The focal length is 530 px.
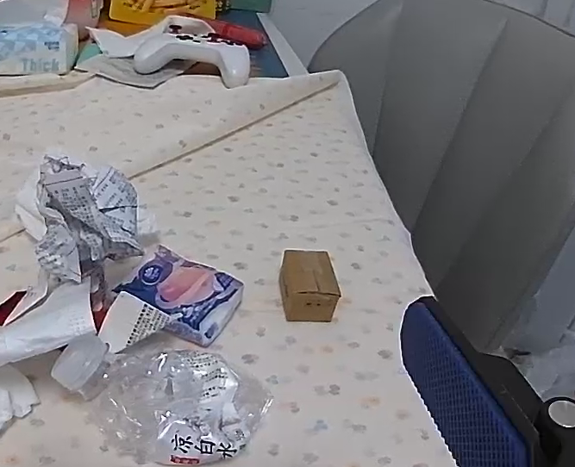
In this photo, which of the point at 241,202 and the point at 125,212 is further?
the point at 241,202

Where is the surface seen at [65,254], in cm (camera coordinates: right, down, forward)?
(-11.6, 1.3, 26.4)

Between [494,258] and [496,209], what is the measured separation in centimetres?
6.5

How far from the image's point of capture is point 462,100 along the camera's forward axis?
0.720 metres

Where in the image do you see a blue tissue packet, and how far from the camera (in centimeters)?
[186,295], 32.5 centimeters

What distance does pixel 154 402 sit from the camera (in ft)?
0.853

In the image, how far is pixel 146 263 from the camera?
0.347m

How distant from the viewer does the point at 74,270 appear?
0.272 m

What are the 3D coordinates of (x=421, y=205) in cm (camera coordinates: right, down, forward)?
(20.1, -3.8, 77.9)

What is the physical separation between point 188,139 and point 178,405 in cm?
30.4

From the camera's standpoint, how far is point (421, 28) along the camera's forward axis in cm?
74.4

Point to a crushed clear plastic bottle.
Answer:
(182, 411)

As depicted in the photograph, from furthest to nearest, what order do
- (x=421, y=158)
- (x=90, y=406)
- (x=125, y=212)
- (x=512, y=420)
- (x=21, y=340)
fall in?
(x=421, y=158) > (x=125, y=212) > (x=90, y=406) > (x=21, y=340) > (x=512, y=420)

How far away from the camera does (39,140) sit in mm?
460

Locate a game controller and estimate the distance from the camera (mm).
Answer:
(198, 49), 649 mm

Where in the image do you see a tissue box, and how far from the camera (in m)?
(18, 49), 0.568 m

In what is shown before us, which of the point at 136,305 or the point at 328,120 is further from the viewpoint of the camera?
the point at 328,120

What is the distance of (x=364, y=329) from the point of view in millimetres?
359

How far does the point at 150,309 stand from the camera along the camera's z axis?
0.288 meters

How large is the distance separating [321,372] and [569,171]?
404 mm

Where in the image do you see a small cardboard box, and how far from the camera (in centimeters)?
[309,286], 34.5 centimeters

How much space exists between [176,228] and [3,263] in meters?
0.137
